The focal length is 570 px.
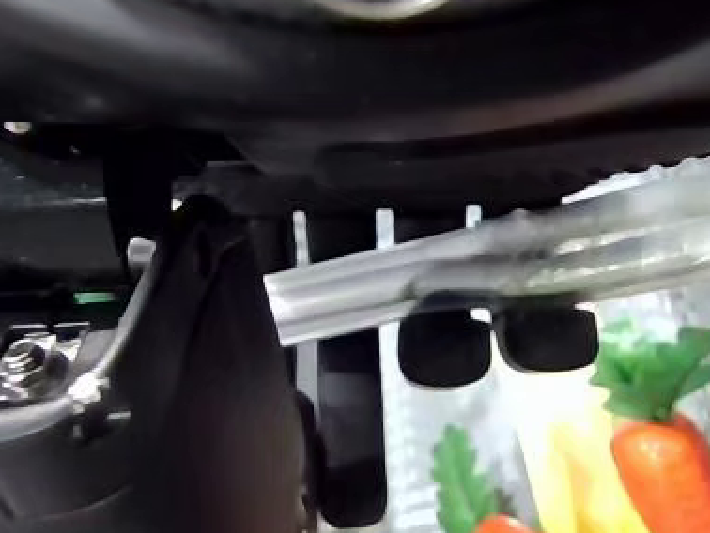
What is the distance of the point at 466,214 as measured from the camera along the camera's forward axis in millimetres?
113

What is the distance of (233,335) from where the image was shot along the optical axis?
68 millimetres

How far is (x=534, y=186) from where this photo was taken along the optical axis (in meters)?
0.085

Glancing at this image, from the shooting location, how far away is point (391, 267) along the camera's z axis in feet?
0.378

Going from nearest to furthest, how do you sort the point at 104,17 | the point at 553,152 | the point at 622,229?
the point at 104,17 → the point at 553,152 → the point at 622,229

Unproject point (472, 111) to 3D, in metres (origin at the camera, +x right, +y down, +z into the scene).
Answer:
(0.010, -0.014, 0.052)

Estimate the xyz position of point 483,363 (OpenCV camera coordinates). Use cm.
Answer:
(2.9, 2.2, 13.1)

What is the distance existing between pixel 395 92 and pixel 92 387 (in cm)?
3.6

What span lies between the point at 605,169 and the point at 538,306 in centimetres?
5.5

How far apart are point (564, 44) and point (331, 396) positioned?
0.094 m

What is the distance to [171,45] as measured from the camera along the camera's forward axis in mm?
45

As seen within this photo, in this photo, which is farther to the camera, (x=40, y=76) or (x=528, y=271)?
(x=528, y=271)

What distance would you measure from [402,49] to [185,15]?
0.058ft

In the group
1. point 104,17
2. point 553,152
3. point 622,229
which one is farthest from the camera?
point 622,229

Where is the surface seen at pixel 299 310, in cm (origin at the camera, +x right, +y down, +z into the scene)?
(-1.2, 0.9, 11.9)

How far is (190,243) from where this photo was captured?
0.200 feet

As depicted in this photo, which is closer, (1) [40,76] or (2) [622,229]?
(1) [40,76]

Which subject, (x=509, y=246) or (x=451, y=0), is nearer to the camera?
(x=451, y=0)

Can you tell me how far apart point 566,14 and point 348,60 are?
18 mm

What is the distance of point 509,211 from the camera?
112 millimetres

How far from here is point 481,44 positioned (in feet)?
0.159

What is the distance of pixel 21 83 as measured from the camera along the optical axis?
0.155 ft
